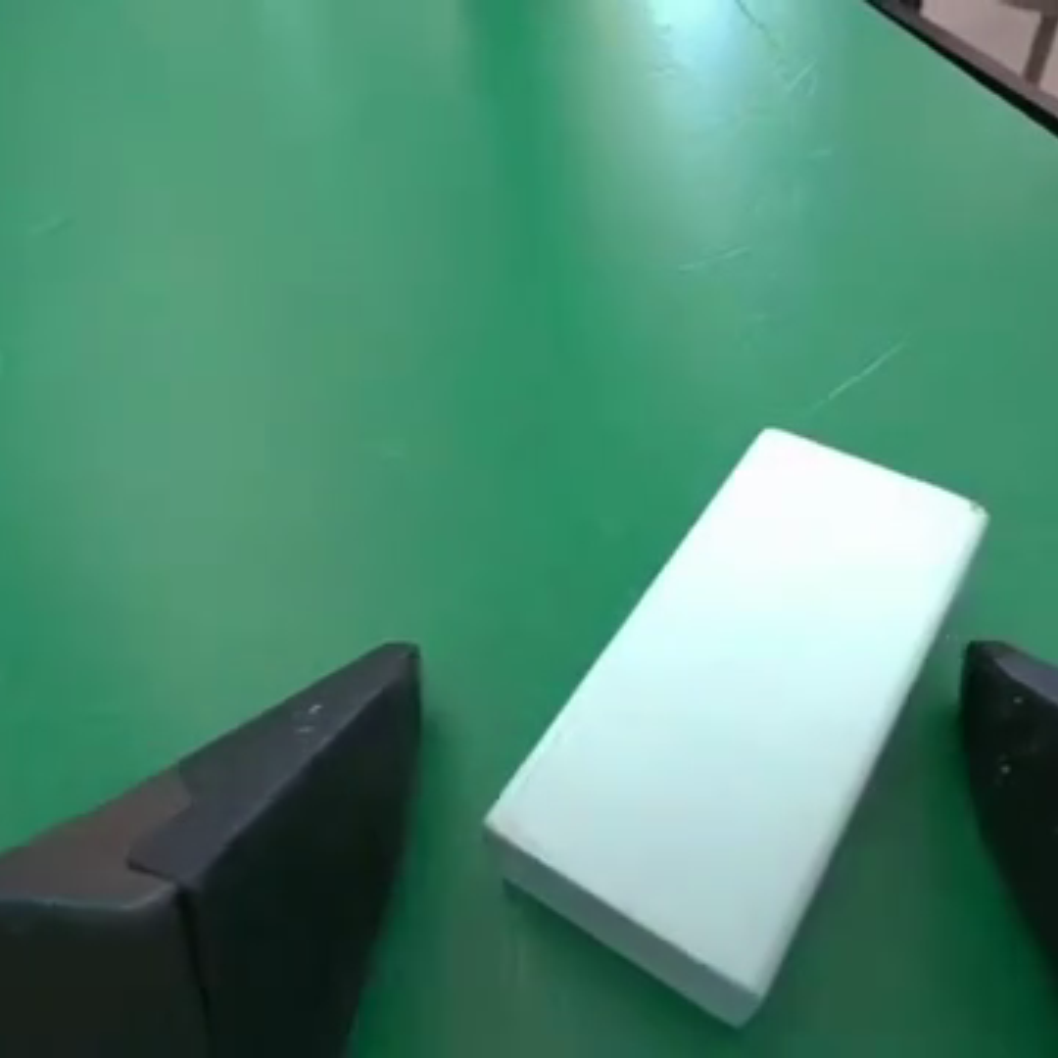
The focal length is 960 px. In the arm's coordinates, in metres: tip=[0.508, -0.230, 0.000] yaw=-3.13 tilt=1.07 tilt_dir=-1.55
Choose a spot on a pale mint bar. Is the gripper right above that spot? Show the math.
Pale mint bar: at (736, 706)
Going straight down, the gripper lands at: (689, 703)
Error right in the image ≈ 0.004 m
Error up in the image ≈ -0.011 m
Image right, in the arm's axes = (cos(yaw), sin(yaw)) = (cos(-3.13), sin(-3.13)) = (-1.000, -0.012)
Image up, in the arm's axes = (-sin(yaw), cos(yaw)) = (0.012, -1.000)
Move = error right · image right + error up · image up = 0.004 · (-1.000, -0.012) + (-0.011) · (0.012, -1.000) = (-0.004, 0.011) m
New position = tip + move = (0.508, -0.230) + (-0.004, 0.011) = (0.504, -0.219) m
Length of the move = √((-0.004)² + 0.011²) = 0.012 m
Lined up (within 0.02 m)? 0.012 < 0.02, so yes
